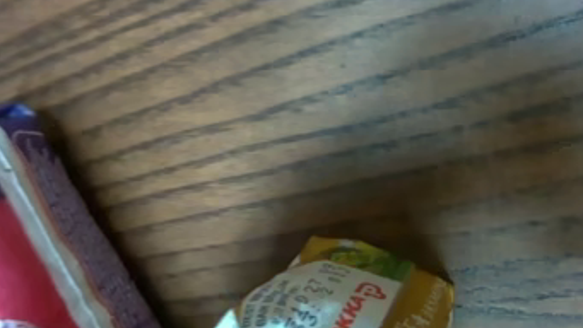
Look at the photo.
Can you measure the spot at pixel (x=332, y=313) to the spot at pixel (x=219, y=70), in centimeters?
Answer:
7.1
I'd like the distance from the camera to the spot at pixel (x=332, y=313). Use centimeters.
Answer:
10.0
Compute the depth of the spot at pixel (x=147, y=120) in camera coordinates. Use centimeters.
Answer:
15.2
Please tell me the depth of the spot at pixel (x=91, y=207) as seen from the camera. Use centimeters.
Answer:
16.2
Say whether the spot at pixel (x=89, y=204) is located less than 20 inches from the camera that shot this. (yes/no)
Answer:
Yes.
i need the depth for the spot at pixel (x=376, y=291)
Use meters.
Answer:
0.109
